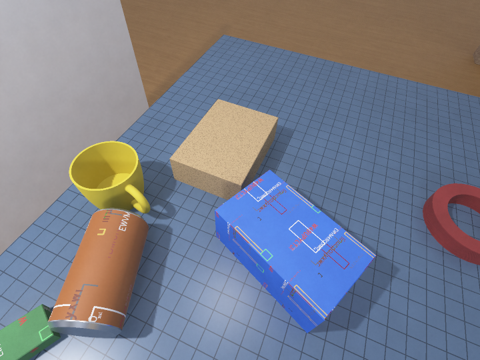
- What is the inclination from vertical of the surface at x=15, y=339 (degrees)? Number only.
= 90
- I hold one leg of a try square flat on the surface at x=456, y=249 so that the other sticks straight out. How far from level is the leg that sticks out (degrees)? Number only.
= 0
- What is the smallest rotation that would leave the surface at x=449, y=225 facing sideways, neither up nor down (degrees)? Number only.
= 90
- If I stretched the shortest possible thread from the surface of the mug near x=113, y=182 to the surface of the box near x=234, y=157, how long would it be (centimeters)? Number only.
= 3.9
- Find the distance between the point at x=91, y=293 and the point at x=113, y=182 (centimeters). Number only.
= 18.5
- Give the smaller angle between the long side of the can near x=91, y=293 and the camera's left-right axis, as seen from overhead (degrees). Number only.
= 88
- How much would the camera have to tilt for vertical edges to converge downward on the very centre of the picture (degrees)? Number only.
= 38
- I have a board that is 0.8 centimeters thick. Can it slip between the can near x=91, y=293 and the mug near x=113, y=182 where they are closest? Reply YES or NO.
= YES.
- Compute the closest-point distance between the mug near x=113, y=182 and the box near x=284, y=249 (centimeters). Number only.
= 8.6
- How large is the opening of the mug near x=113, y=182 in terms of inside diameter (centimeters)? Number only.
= 7.7
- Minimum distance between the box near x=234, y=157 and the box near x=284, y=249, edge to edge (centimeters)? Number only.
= 1.5
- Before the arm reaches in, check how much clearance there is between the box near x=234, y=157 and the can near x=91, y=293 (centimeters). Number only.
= 9.0
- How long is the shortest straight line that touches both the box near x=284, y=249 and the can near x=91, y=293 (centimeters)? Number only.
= 8.1
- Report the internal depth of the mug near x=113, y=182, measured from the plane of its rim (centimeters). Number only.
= 5.9
